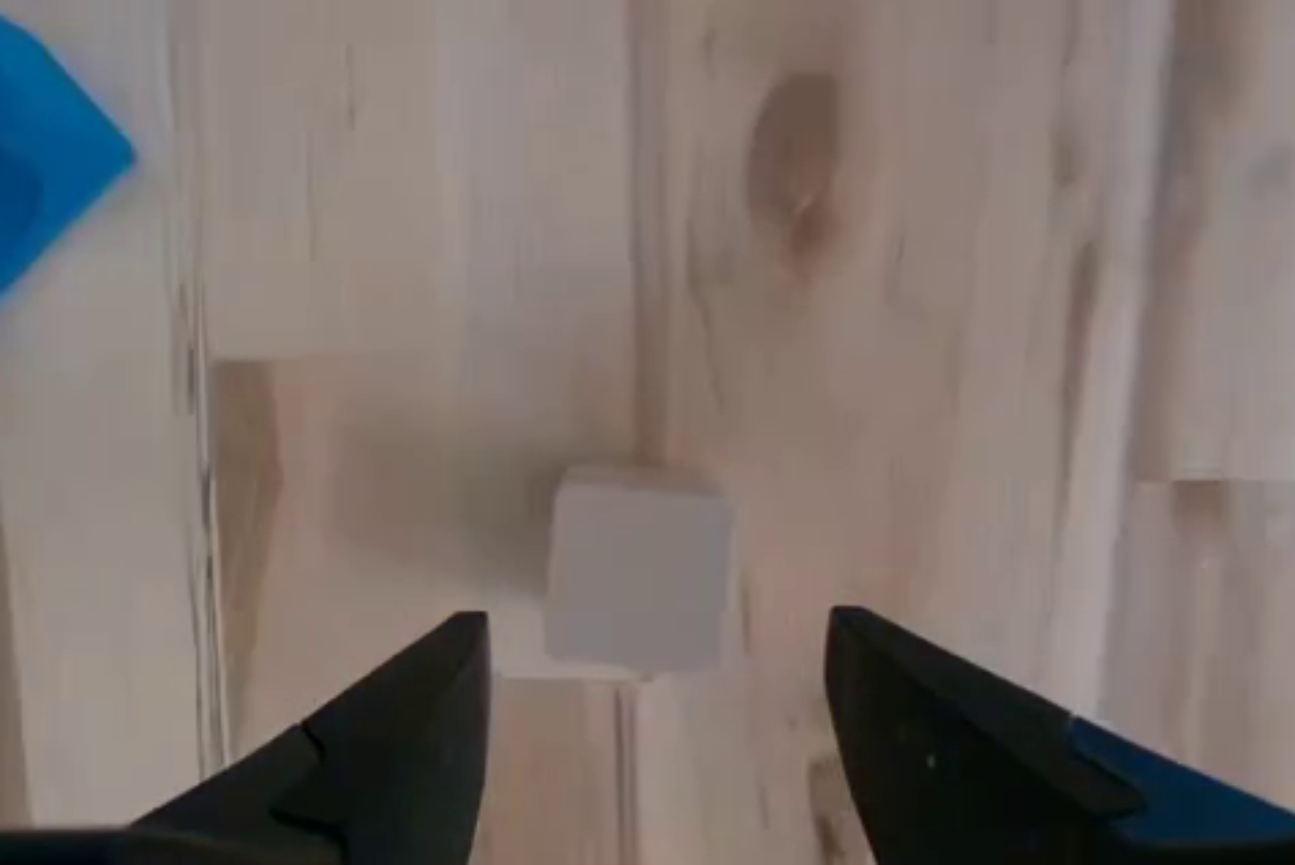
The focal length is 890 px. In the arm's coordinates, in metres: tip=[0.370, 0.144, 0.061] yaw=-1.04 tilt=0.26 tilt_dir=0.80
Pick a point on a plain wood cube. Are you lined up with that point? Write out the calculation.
Plain wood cube: pixel (636, 568)
Where the gripper would land: (663, 580)
Gap right in the image ≈ -0.005 m
Gap up in the image ≈ 0.002 m
Image right, in the arm's axes = (cos(yaw), sin(yaw)) = (cos(-1.04), sin(-1.04)) = (0.506, -0.862)
Image up, in the arm's axes = (-sin(yaw), cos(yaw)) = (0.862, 0.506)
Move = gap right × image right + gap up × image up = -0.005 × (0.506, -0.862) + 0.002 × (0.862, 0.506) = (-0.001, 0.005) m
Goal = tip + move = (0.370, 0.144) + (-0.001, 0.005) = (0.369, 0.149) m
Distance to move = √((-0.001)² + 0.005²) = 0.005 m
Lined up (within 0.02 m)? 0.005 < 0.02, so yes
